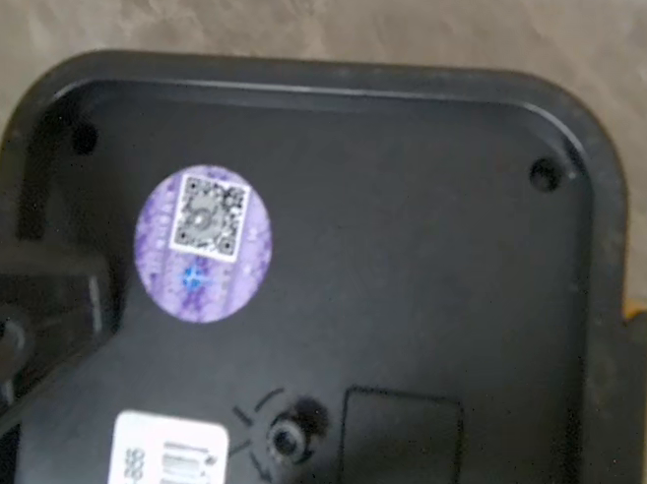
the round purple sticker est. width	0.023 m.
depth at the paper barcode label	0.105 m.
the round purple sticker z-depth	0.106 m.
